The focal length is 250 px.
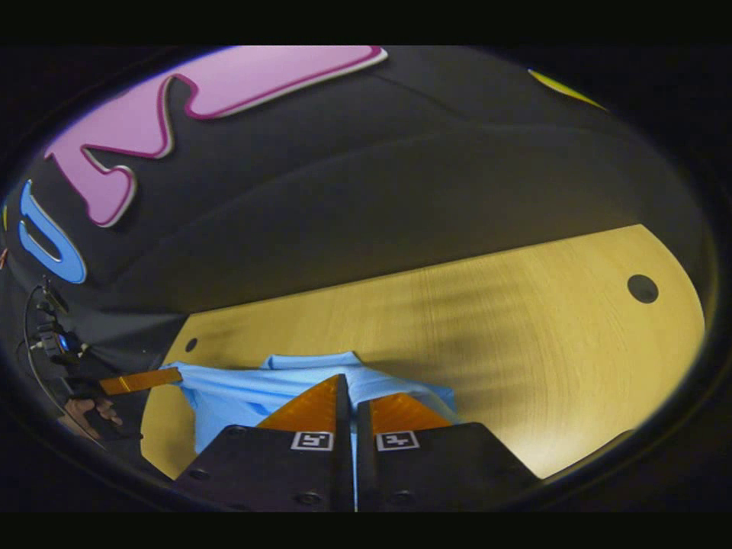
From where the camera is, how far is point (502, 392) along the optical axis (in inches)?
7.48

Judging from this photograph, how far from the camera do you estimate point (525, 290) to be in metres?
0.27

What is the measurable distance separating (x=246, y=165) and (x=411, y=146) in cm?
15.0

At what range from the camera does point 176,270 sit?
31.3 cm

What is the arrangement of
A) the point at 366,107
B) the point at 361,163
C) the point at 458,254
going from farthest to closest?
the point at 458,254
the point at 361,163
the point at 366,107

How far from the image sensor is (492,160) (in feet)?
0.64

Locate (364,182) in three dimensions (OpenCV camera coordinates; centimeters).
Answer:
(-0.1, -10.1, 22.1)

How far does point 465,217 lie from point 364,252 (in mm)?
141

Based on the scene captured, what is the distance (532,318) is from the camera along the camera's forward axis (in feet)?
0.77

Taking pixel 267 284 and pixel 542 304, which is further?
pixel 267 284

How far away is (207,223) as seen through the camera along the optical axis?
0.783 ft

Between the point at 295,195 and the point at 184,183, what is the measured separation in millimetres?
123

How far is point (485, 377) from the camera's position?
8.28 inches

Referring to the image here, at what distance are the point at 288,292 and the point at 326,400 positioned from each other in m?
0.35

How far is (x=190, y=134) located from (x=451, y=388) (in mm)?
377

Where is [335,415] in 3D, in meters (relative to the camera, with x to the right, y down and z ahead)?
(-0.012, 0.069, 0.088)

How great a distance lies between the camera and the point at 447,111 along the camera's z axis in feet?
0.50

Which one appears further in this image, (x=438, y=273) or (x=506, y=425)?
(x=438, y=273)

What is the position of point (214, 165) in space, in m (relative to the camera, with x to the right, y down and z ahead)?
(-0.139, -0.119, 0.175)

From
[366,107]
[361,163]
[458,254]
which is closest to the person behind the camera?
[366,107]

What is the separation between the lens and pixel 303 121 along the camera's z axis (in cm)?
15.6

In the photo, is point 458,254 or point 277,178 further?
point 458,254
